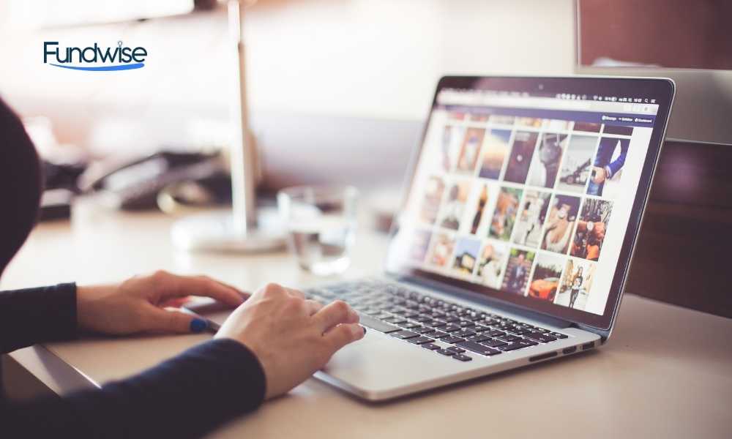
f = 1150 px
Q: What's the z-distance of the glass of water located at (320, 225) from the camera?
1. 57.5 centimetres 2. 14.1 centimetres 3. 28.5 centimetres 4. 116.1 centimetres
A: 4
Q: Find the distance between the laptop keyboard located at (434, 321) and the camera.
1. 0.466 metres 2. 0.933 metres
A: 2
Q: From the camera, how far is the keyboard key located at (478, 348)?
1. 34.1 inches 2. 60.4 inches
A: 1
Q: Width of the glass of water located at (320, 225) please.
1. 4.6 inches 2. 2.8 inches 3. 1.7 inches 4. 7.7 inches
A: 2
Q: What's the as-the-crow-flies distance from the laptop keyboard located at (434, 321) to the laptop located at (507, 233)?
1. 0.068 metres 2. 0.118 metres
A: 2
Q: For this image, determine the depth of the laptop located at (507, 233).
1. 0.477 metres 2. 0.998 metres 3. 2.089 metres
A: 2
